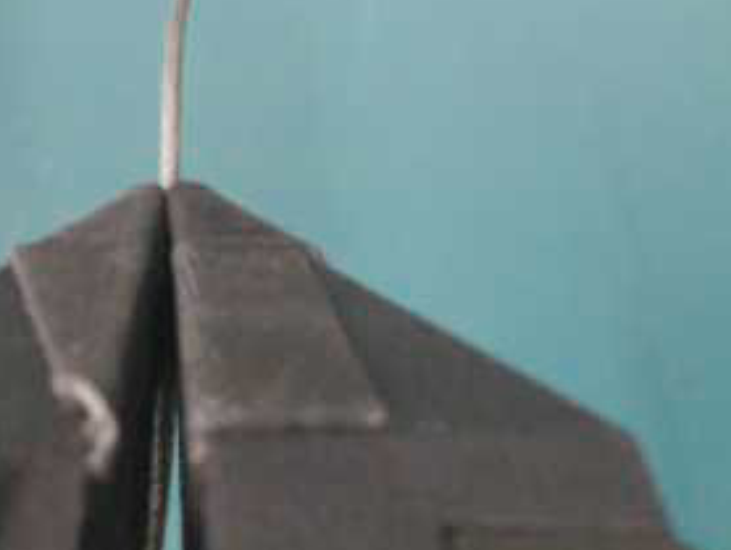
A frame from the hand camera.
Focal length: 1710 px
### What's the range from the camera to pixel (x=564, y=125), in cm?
28.0

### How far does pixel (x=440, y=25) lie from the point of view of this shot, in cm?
28.4

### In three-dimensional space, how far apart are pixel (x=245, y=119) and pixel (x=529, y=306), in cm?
5.4

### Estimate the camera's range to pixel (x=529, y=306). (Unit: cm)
27.1

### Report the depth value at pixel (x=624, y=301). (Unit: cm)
27.2

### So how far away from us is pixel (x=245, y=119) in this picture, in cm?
27.7

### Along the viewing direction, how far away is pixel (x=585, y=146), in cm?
28.0

